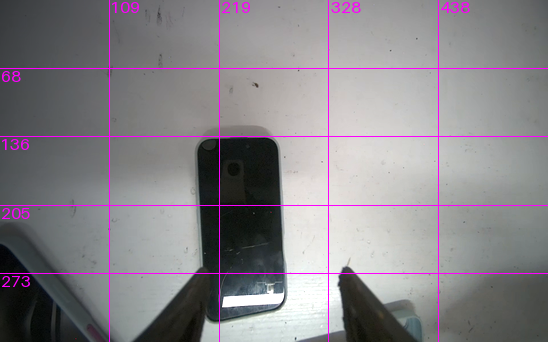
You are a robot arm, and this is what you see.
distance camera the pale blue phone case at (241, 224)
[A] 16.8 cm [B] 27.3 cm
[A] 16.8 cm
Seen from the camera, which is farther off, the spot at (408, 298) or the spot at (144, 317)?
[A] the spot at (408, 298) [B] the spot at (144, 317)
[A] the spot at (408, 298)
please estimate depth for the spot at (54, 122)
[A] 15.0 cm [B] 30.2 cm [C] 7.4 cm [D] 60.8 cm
[A] 15.0 cm
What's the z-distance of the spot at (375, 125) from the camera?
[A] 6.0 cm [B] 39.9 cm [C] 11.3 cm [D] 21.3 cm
[D] 21.3 cm
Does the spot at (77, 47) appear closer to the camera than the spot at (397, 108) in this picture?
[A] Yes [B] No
[A] Yes
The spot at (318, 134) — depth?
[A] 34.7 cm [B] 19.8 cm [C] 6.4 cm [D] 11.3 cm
[B] 19.8 cm
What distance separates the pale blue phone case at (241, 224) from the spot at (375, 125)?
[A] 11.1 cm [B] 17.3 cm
[B] 17.3 cm
